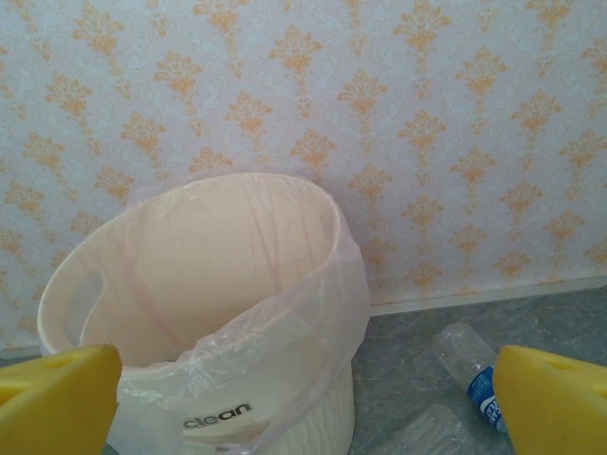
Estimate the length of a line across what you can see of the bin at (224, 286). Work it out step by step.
Actual span ≈ 25.4 cm
Edges: (38, 314), (368, 314)
Apparent span = 368 - 38 = 330 px
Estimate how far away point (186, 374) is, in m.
0.209
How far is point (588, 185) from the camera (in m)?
0.522
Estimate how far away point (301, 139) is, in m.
0.487
